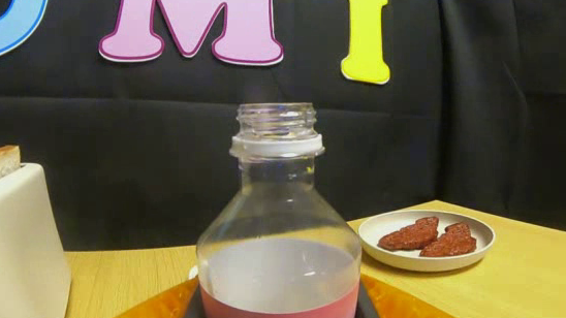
pixel (331, 72) or pixel (55, 34) farther away: Pixel (331, 72).
pixel (358, 7) or pixel (231, 232) farther away: Pixel (358, 7).
pixel (356, 280) or pixel (436, 244) farther away: Pixel (436, 244).
pixel (182, 231) depth estimate: 21.1 inches.
distance pixel (356, 280) to pixel (55, 34): 21.0 inches.
distance from pixel (182, 231) to pixel (436, 244): 15.5 inches.
